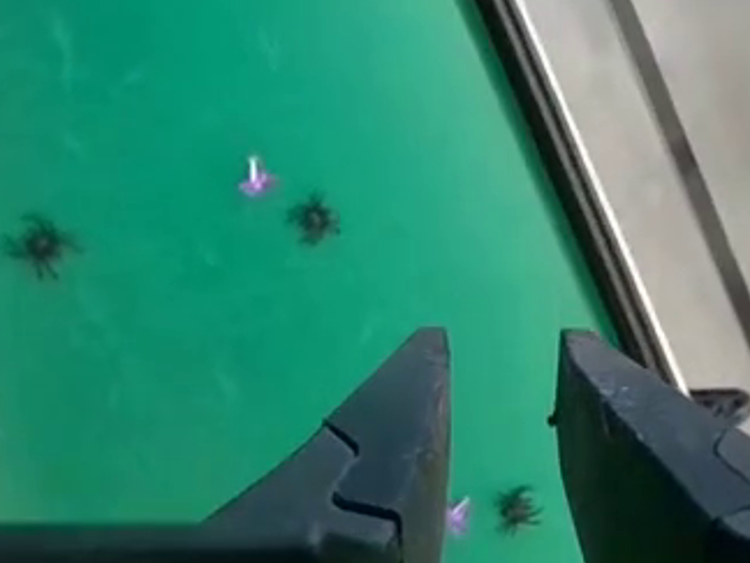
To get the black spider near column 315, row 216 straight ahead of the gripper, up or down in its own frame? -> Down
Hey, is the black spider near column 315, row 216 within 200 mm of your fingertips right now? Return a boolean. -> False
